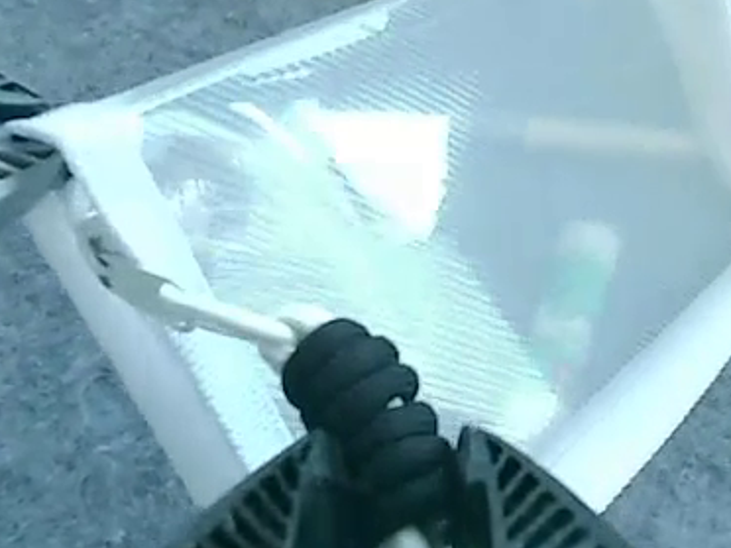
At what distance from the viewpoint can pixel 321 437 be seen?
0.395 ft

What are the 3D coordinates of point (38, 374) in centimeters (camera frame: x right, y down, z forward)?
(-8.7, 2.7, 24.8)

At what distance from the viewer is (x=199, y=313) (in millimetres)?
153

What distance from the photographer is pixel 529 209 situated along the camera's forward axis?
245 mm

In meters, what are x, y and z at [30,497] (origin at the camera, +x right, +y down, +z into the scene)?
(-0.083, 0.056, 0.230)

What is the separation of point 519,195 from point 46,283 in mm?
137

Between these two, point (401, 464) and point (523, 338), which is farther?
point (523, 338)

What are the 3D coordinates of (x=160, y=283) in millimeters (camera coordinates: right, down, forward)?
(-36, 2, 161)

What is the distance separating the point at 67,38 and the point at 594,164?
7.20 inches

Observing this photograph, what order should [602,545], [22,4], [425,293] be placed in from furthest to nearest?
[22,4], [425,293], [602,545]

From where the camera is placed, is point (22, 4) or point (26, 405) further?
point (22, 4)

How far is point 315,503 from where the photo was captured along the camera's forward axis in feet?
0.357

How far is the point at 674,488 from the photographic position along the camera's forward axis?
0.773 ft

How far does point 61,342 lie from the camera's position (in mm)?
254

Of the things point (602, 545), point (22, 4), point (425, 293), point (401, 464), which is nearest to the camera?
point (602, 545)

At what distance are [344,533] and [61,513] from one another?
5.35 inches

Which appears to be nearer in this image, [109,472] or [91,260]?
[91,260]

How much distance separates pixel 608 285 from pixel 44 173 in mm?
149

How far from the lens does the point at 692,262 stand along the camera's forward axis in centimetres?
25.4

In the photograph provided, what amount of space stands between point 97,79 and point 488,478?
239 millimetres

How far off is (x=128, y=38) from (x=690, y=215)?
19.8 centimetres

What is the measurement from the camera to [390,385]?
125mm

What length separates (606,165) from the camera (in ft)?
0.852
